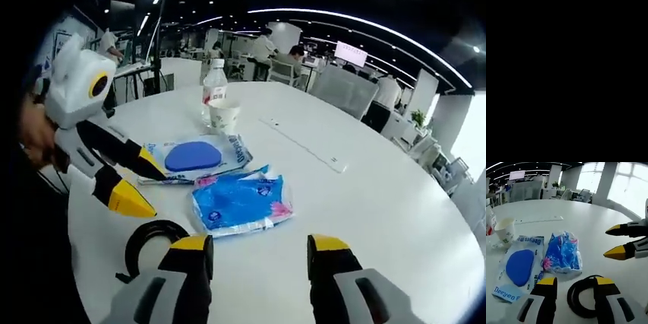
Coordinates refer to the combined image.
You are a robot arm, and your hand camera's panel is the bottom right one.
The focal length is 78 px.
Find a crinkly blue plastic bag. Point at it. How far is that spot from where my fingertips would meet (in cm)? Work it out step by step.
Where the fingertips would meet: at (577, 270), depth ≈ 12.4 cm
Crinkly blue plastic bag: at (562, 254), depth ≈ 20.6 cm
Forward = object depth - fingertip depth = 20.6 - 12.4 = 8.2 cm
Right of the fingertips ≈ -4.3 cm
Down from the fingertips ≈ -1.2 cm
Distance = √(forward² + right² + down²) = √(8.2² + (-4.3)² + (-1.2)²) = 9.3 cm
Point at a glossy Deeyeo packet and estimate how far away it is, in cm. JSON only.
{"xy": [519, 267], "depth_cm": 16.0}
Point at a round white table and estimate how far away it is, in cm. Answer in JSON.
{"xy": [586, 223], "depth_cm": 42.5}
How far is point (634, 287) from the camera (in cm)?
18.3
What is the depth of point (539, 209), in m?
0.47
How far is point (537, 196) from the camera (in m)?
0.80
